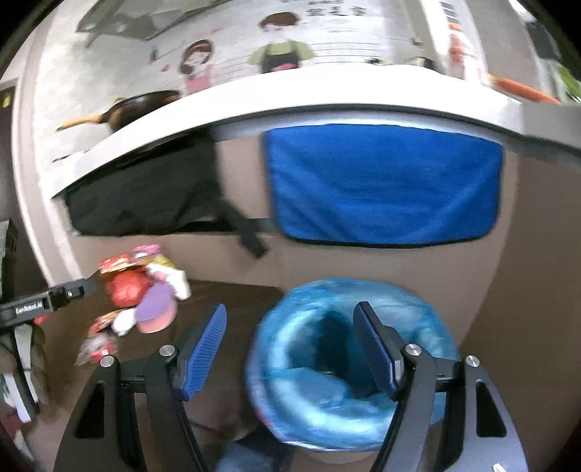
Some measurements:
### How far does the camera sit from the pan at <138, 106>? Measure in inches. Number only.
19.5

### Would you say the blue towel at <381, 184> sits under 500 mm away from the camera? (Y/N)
Y

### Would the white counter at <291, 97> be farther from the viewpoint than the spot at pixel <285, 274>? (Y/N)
N

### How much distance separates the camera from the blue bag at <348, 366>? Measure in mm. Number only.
317

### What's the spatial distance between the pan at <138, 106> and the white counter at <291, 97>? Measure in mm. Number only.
621

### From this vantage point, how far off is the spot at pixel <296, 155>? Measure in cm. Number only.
27.6

